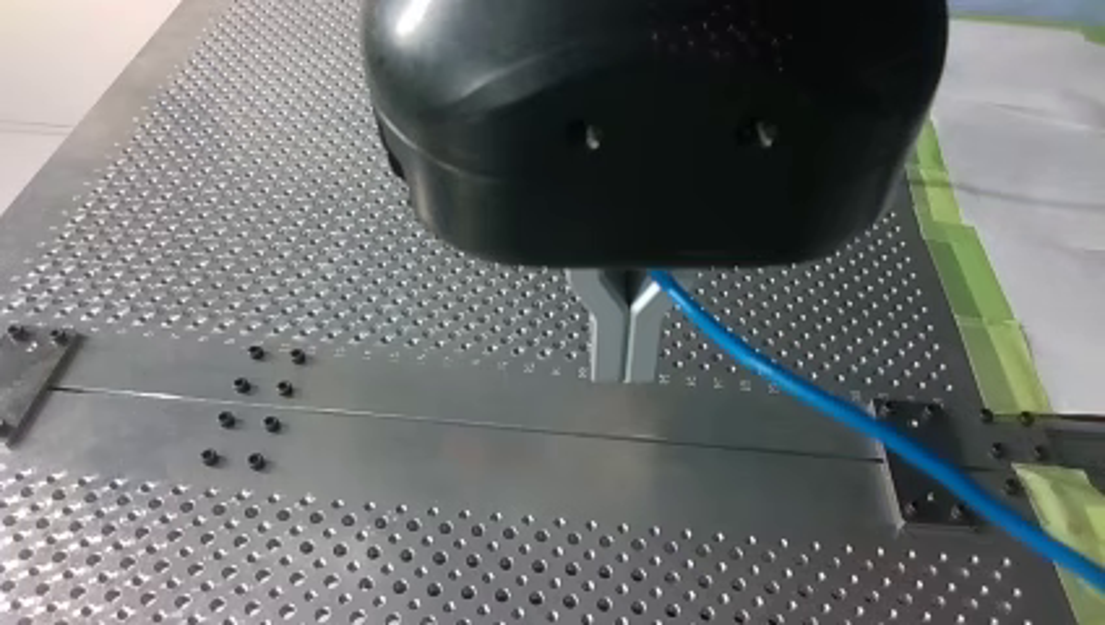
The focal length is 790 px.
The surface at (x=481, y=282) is zero inches above the tabletop.
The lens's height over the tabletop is eighteen inches.
